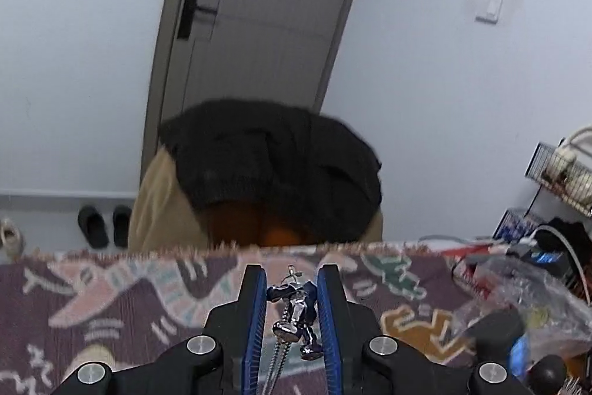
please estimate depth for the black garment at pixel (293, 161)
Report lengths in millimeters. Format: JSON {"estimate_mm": 734}
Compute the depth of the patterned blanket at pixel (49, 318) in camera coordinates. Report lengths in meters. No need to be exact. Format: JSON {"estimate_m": 0.34}
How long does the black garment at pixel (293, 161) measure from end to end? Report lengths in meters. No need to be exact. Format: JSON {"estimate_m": 0.48}
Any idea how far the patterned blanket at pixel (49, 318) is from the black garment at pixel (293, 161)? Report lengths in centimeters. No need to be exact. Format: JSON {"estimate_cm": 53}
